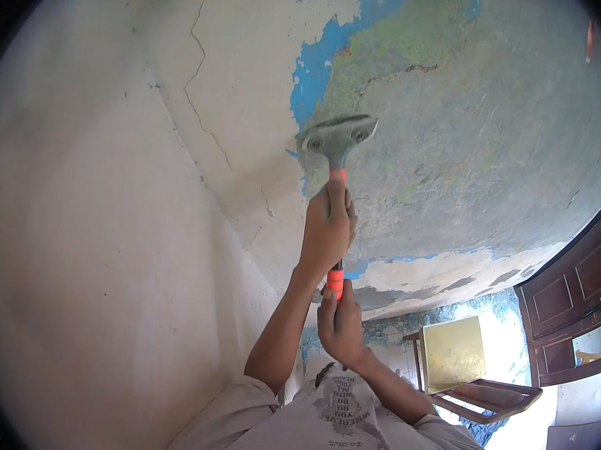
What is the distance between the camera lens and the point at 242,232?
0.52 meters

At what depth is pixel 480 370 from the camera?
785mm

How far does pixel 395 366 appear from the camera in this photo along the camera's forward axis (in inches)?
48.32

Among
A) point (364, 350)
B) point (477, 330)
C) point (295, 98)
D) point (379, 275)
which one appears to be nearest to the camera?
point (295, 98)

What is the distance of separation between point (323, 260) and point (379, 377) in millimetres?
226

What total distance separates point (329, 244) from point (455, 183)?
318mm

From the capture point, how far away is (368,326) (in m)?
1.41

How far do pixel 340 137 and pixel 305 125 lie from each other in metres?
0.05

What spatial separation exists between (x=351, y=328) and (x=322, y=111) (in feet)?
1.00

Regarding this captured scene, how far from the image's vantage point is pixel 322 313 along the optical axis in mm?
318

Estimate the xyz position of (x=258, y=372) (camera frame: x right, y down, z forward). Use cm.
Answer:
(-7.3, 24.6, 32.5)

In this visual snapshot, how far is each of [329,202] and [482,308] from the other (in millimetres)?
1911

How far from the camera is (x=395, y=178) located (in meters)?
0.38

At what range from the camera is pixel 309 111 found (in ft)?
0.92

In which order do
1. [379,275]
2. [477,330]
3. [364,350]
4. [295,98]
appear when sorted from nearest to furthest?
[295,98], [364,350], [379,275], [477,330]

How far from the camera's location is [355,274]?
0.73 meters

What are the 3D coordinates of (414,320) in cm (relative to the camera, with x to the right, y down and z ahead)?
(79.7, 67.1, 138.3)

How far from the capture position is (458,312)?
1.37 metres

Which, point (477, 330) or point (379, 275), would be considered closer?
point (379, 275)

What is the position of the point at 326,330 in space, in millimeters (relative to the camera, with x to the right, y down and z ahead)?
(35, 149, 303)

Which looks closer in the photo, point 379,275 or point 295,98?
point 295,98

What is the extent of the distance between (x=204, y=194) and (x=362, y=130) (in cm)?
27.4
